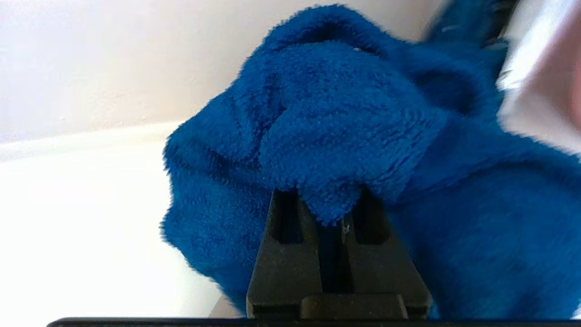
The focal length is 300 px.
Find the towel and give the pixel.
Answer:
(345, 136)

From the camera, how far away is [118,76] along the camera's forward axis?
19.0 centimetres
